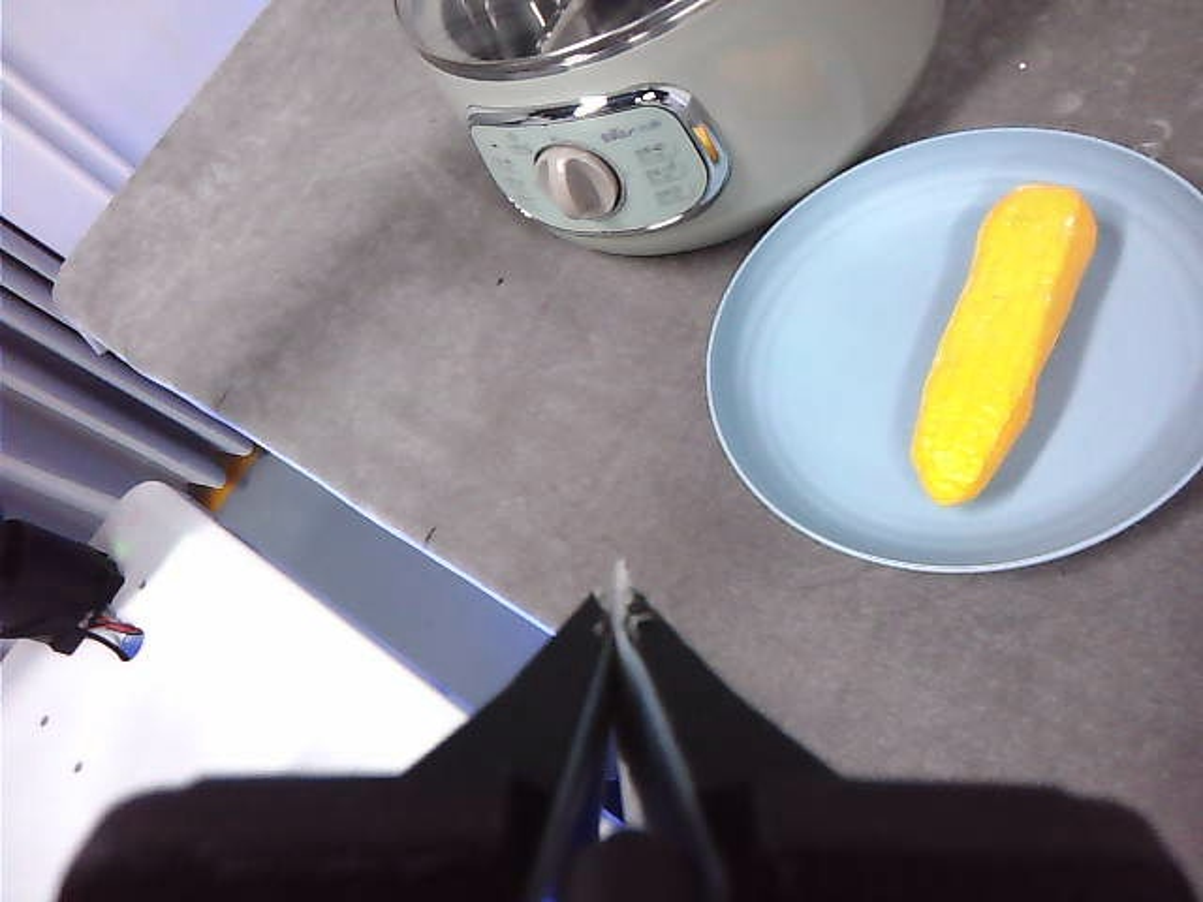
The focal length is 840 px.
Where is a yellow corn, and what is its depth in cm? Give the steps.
Pixel: (1034, 252)
Edges: (937, 500), (1056, 187)
Span in pixels = sqrt((1056 - 937)^2 + (500 - 187)^2) = 335 px
Physical span ≈ 12.9 cm
Depth = focal length * physical span / span in pixels = 840 * 12.9 / 335 = 32.3 cm
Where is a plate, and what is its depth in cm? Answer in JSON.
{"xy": [837, 305], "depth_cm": 38.1}
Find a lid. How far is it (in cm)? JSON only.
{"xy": [478, 38], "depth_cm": 39.9}
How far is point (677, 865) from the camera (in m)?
0.066
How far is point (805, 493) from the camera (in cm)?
34.4
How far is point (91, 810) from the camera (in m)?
0.440
